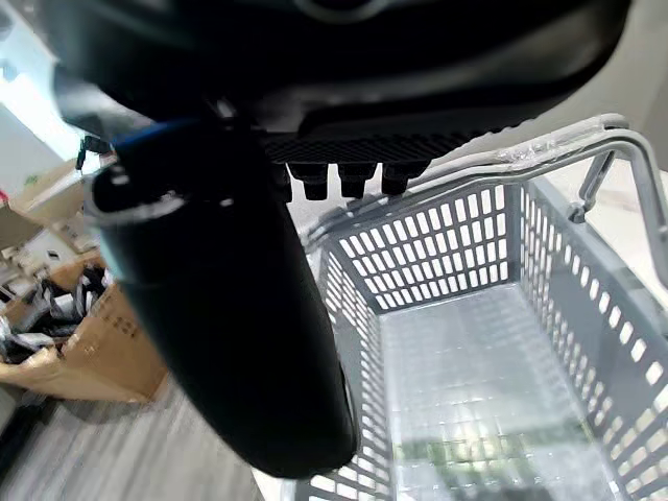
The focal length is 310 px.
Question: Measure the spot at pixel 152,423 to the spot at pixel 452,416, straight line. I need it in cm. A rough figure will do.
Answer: about 119 centimetres

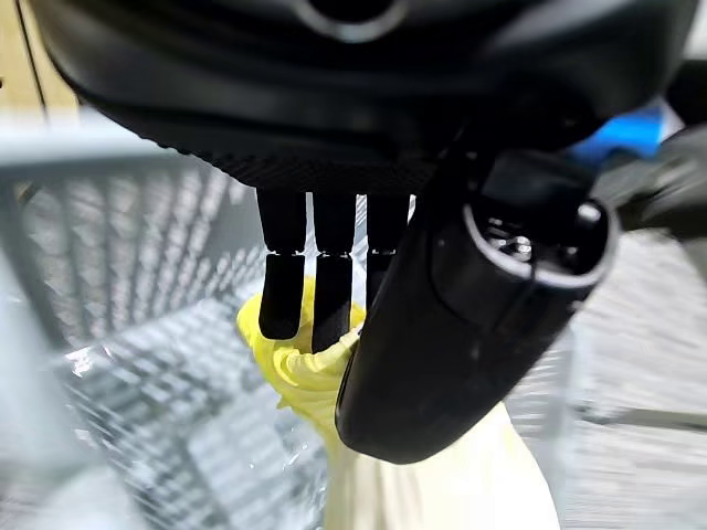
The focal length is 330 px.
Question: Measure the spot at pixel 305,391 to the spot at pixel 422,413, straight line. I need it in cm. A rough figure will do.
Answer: about 8 centimetres

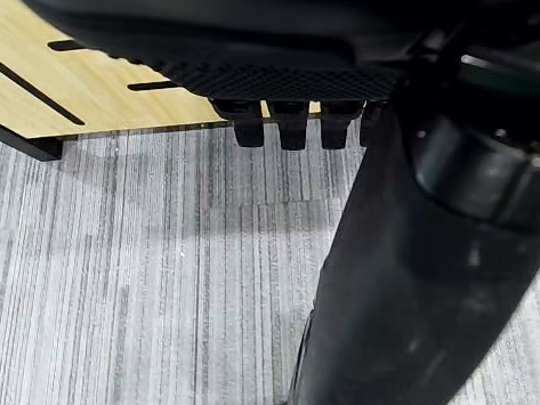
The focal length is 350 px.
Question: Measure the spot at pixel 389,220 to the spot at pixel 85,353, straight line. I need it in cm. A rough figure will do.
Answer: about 76 centimetres

